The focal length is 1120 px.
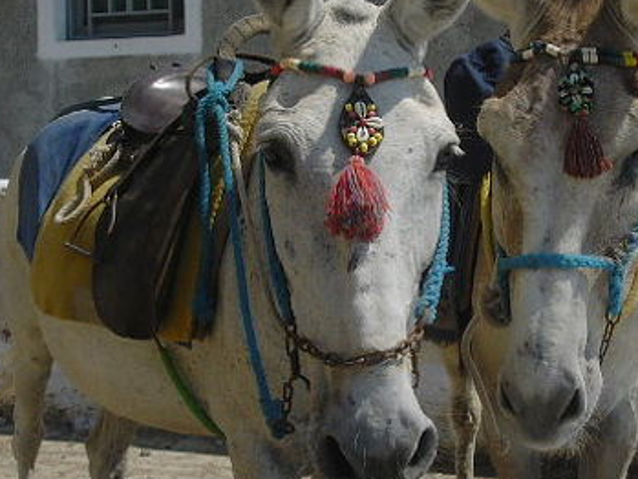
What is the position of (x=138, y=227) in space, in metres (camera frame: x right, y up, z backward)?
(-0.49, 0.03, -3.05)

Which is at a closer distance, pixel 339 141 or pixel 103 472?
pixel 339 141

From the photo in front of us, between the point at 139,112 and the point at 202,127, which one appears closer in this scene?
the point at 202,127

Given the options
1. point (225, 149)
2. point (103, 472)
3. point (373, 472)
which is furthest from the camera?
point (103, 472)

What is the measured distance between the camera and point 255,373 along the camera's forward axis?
2629mm

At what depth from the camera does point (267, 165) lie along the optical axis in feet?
7.80

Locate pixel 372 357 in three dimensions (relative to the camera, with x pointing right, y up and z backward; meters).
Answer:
(0.10, -0.22, -2.14)

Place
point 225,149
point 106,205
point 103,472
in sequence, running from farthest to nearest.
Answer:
point 103,472 > point 106,205 > point 225,149

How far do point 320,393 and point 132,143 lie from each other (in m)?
1.64

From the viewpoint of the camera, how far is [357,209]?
7.06ft

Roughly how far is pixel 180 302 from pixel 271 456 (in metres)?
0.47

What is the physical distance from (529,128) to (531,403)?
0.66 metres

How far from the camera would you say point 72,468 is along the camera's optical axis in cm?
574

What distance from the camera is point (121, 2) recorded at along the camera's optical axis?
9079 mm

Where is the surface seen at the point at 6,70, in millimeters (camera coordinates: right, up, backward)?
(-2518, 1365, -9069)

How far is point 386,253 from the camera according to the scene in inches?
86.3

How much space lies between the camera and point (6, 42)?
9051 mm

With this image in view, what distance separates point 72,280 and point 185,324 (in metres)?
0.66

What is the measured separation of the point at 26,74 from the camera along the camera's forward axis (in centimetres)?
899

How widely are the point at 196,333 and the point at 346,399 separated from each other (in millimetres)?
804

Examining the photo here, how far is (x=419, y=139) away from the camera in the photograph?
93.3 inches

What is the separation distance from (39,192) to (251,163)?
155cm

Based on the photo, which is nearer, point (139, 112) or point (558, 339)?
point (558, 339)
